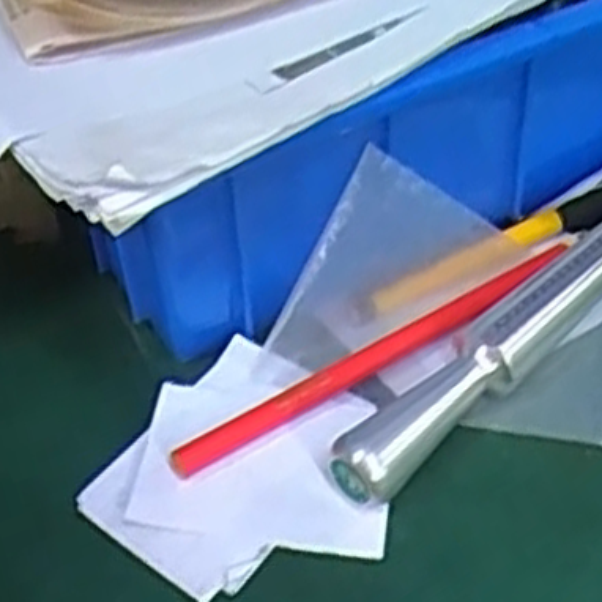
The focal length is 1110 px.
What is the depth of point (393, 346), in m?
0.343
